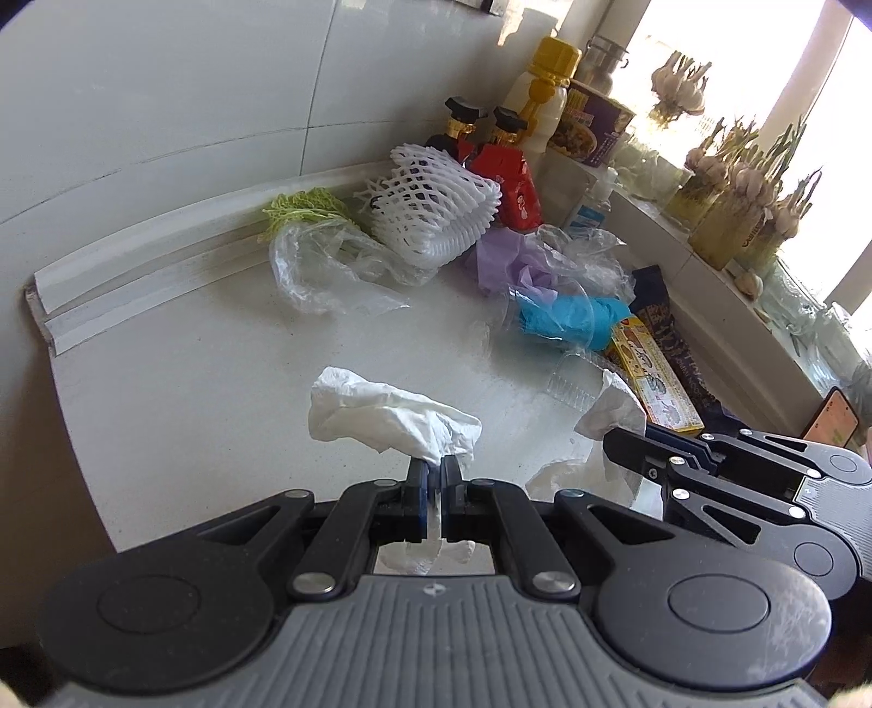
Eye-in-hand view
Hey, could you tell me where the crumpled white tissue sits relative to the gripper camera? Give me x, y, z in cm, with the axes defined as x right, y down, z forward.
(-1.7, 1.6, 13.5)
